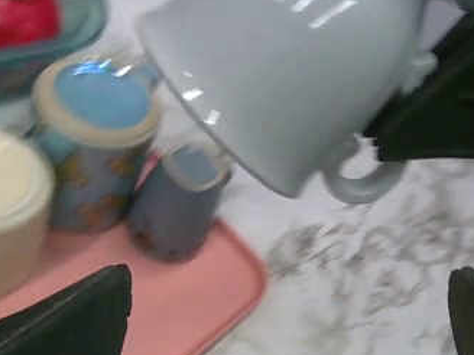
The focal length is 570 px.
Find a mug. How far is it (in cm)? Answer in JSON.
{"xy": [174, 205], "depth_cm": 41.8}
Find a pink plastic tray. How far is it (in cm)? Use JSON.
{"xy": [187, 303], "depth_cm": 45.2}
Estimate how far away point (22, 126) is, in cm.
47.9
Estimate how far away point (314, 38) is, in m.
0.172
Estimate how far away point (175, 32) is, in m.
0.176
